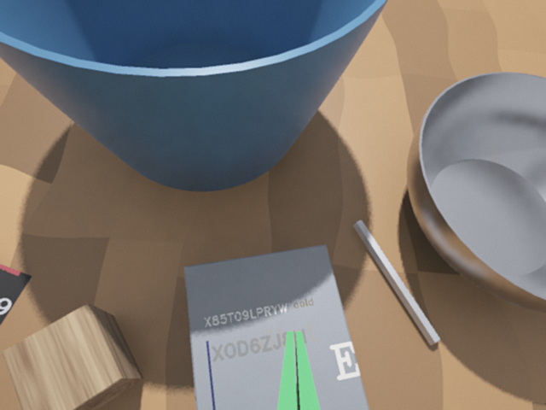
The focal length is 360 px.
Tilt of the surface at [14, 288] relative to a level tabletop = 23 degrees
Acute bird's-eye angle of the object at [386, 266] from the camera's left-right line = 62 degrees
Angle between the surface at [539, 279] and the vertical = 55 degrees
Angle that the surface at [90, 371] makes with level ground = 0 degrees
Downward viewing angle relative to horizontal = 64 degrees
